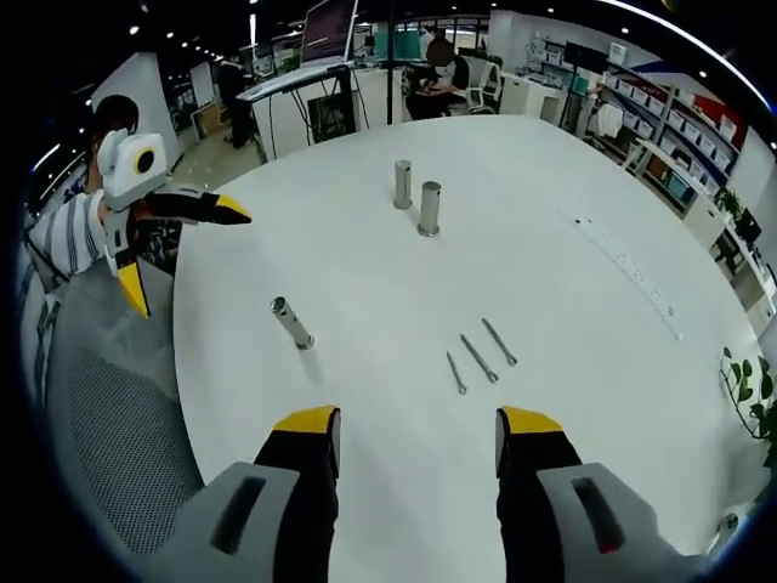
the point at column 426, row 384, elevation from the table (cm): 0.0
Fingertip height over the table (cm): 6.8
